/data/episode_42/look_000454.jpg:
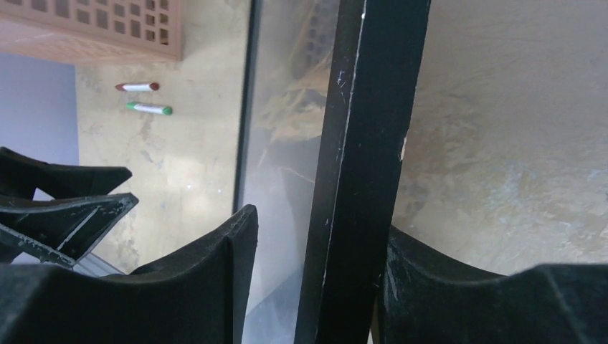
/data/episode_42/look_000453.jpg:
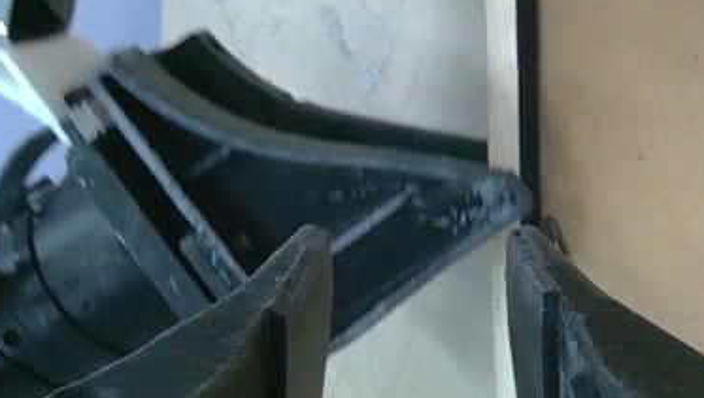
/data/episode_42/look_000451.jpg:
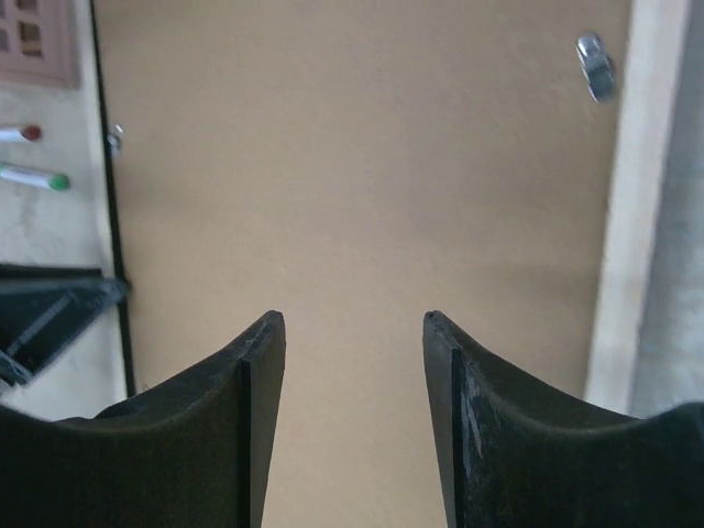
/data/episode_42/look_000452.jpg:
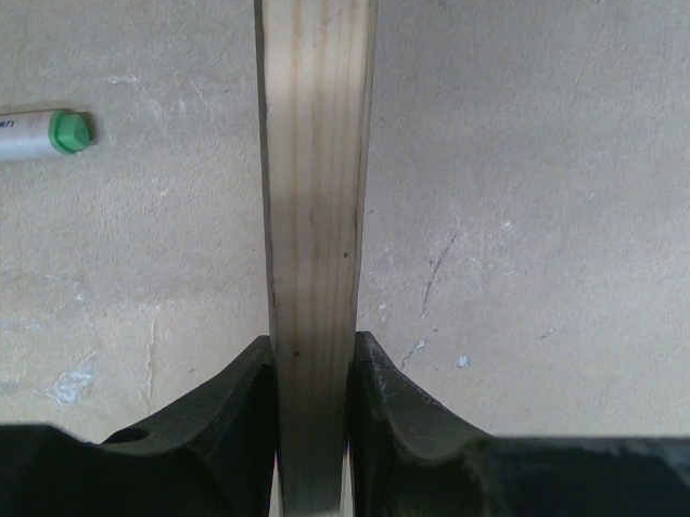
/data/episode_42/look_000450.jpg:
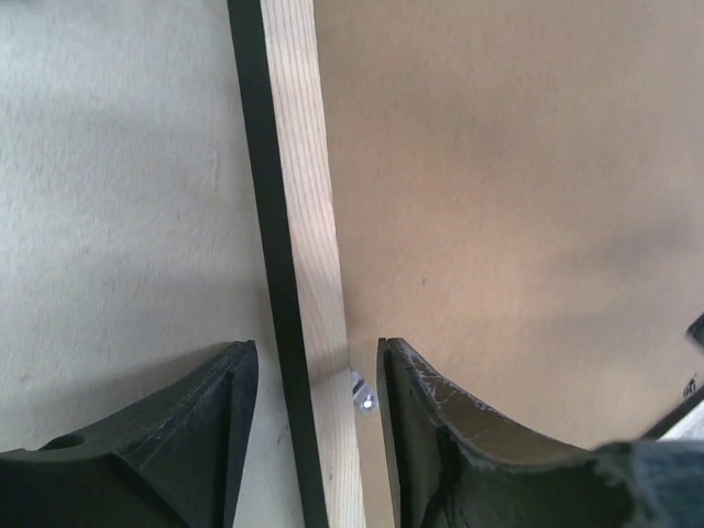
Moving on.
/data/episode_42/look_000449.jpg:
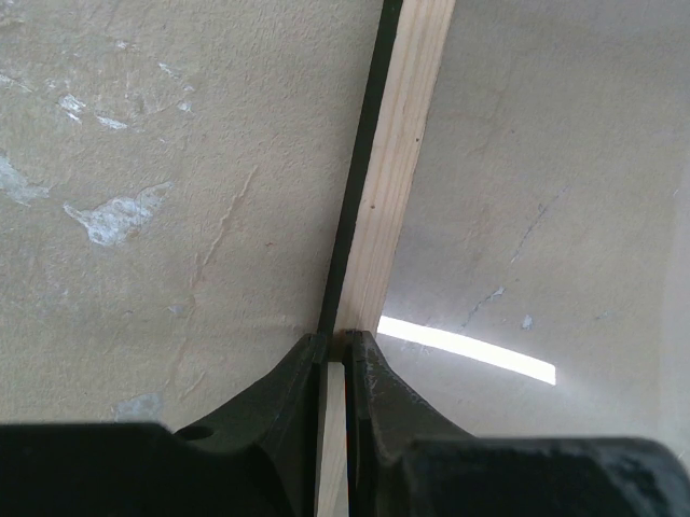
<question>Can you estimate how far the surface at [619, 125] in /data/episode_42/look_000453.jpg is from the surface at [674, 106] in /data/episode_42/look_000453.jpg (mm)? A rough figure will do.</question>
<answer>21</answer>
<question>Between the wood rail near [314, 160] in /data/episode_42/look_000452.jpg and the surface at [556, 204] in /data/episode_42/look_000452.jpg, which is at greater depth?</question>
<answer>surface at [556, 204] in /data/episode_42/look_000452.jpg</answer>
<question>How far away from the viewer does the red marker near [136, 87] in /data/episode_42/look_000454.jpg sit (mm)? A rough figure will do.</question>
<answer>530</answer>
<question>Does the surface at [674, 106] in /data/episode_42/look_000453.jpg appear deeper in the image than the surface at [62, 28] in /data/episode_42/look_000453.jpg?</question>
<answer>no</answer>
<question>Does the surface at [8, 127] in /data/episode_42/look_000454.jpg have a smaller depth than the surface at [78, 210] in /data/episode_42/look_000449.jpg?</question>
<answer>no</answer>
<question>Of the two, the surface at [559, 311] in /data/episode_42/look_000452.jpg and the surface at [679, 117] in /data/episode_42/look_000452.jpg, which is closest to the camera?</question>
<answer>surface at [679, 117] in /data/episode_42/look_000452.jpg</answer>
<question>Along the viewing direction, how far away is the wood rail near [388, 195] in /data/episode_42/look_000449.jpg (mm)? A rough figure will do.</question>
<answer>136</answer>
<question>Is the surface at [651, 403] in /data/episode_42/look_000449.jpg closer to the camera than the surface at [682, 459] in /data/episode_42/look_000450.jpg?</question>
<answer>no</answer>
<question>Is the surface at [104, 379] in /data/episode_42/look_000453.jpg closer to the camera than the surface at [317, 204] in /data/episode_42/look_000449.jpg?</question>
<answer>yes</answer>
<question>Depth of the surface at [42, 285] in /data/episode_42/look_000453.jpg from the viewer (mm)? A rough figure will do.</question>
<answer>248</answer>
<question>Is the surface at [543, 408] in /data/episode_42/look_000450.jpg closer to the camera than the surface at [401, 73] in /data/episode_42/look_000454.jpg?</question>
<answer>no</answer>
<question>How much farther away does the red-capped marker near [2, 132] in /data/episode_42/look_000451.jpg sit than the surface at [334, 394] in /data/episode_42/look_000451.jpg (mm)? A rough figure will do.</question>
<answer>142</answer>
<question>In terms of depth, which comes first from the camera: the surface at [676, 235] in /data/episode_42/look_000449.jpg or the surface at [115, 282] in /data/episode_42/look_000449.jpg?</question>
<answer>surface at [115, 282] in /data/episode_42/look_000449.jpg</answer>
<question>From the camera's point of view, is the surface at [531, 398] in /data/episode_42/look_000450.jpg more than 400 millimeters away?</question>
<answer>no</answer>
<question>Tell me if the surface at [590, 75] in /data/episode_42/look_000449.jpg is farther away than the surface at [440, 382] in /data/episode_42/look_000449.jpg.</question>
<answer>no</answer>
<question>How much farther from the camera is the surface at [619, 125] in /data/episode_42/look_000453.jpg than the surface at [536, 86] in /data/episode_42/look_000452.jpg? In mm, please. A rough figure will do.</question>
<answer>79</answer>
